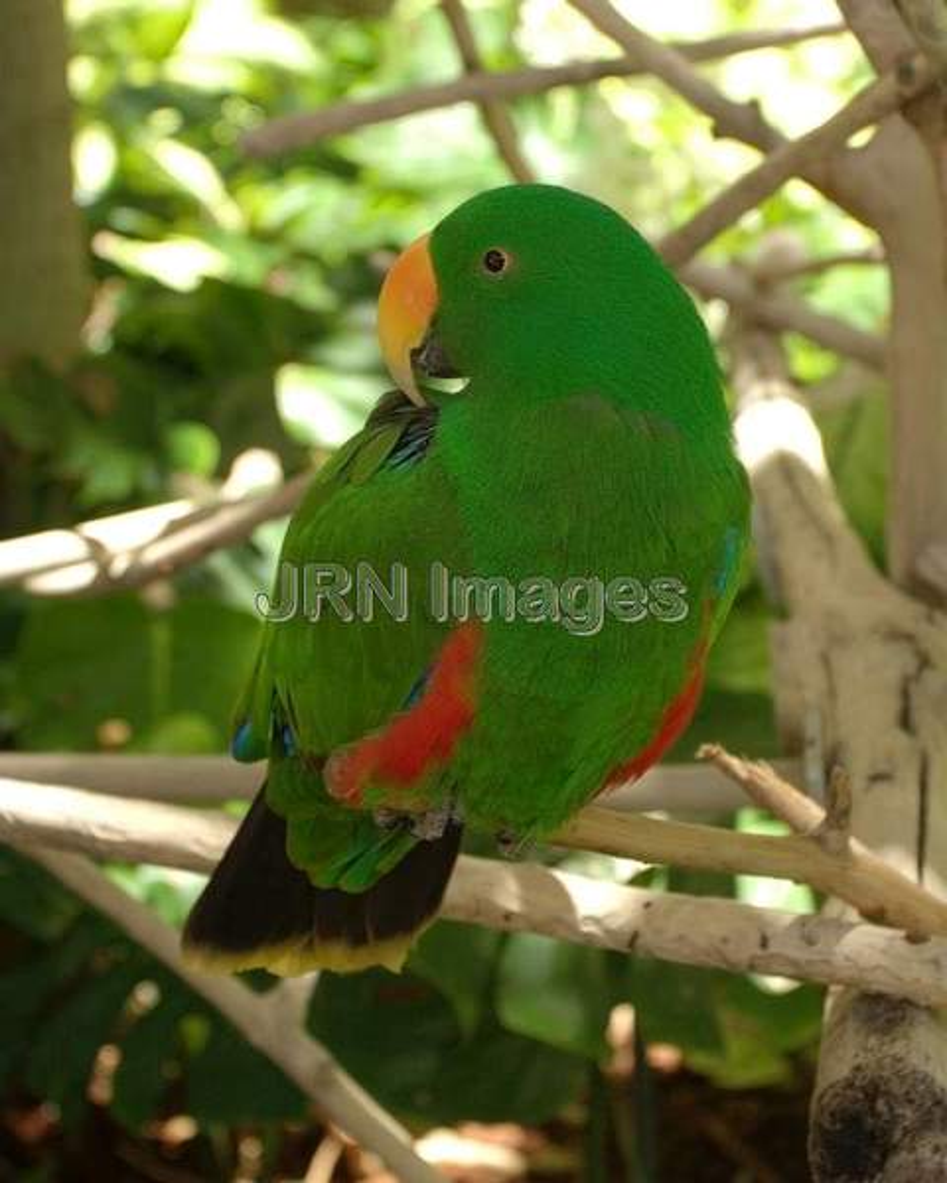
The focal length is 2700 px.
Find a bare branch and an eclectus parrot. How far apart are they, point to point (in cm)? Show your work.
Bare branch: at (498, 89), depth: about 127.4 cm
Eclectus parrot: at (504, 517), depth: about 94.9 cm
Gap across the image: about 21.1 cm
Depth gap = 127.4 - 94.9 = 32.5 cm
Distance = sqrt(gap across the image^2 + depth gap^2) = sqrt(21.1^2 + 32.5^2) = 38.7 cm
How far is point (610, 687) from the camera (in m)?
0.98
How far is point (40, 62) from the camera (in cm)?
164.5
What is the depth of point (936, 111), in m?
1.11
